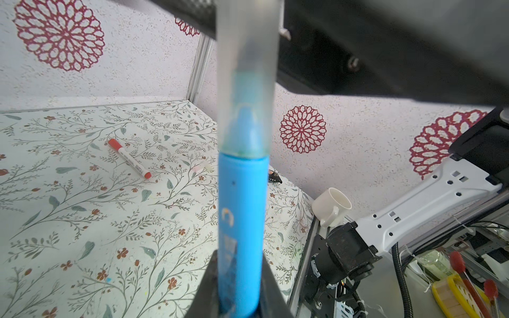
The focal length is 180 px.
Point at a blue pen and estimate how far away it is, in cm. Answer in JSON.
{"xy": [250, 108], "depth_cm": 4.5}
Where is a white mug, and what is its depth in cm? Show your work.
Position in the image: (331, 206)
Opposite edges: (318, 220), (345, 195)
Apparent size = sqrt((345 - 318)**2 + (220 - 195)**2) = 37 px
Real size ~ 11.4 cm
Distance from the camera = focal length * real size / apparent size = 180 * 11.4 / 37 = 55.5 cm
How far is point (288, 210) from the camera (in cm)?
55.3
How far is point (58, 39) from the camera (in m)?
0.440
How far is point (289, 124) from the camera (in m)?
0.692
